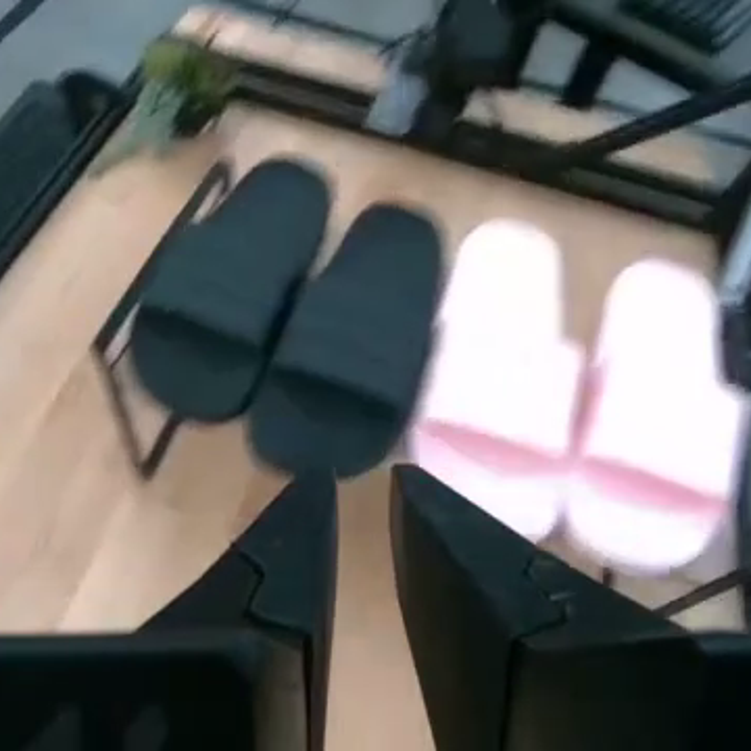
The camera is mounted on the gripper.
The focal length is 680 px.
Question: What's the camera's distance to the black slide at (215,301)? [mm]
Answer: It's 417 mm away.

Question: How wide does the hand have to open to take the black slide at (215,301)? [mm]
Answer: It measures about 88 mm.

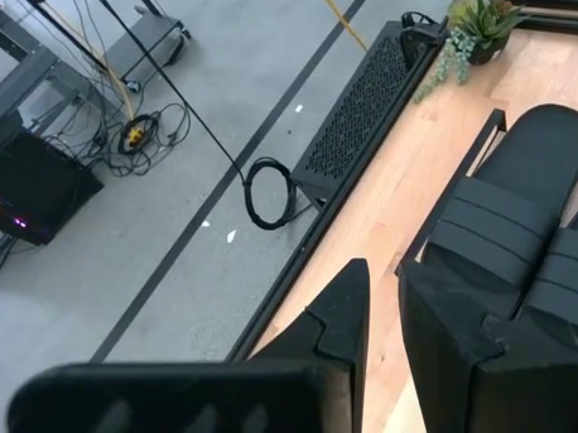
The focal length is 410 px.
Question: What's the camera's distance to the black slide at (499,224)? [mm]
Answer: It's 327 mm away.

